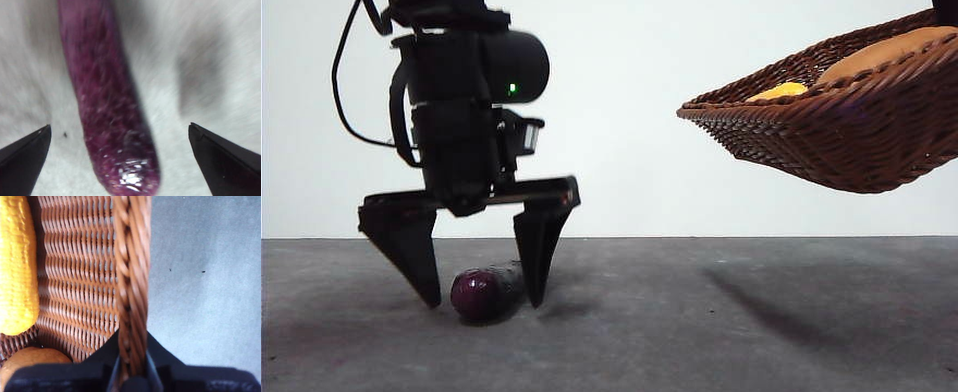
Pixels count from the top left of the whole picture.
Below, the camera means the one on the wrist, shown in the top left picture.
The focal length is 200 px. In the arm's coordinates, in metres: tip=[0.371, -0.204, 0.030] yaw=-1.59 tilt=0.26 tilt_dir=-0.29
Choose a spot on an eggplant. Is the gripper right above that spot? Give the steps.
Eggplant: pixel (103, 98)
Going straight down, the gripper lands at: (120, 130)
Gap right in the picture: about -0.010 m
Gap up in the picture: about 0.026 m
Picture right, in the arm's axes = (cos(yaw), sin(yaw)) = (cos(-1.59), sin(-1.59)) = (-0.019, -1.000)
Picture up, in the arm's axes = (-sin(yaw), cos(yaw)) = (1.000, -0.019)
Move = gap right * picture right + gap up * picture up = -0.010 * (-0.019, -1.000) + 0.026 * (1.000, -0.019) = (0.026, 0.010) m
Target = tip + move = (0.371, -0.204) + (0.026, 0.010) = (0.397, -0.194) m
Distance to move = sqrt(0.026^2 + 0.010^2) = 0.028 m
Lined up (within 0.02 m)? 0.028 >= 0.02, so no
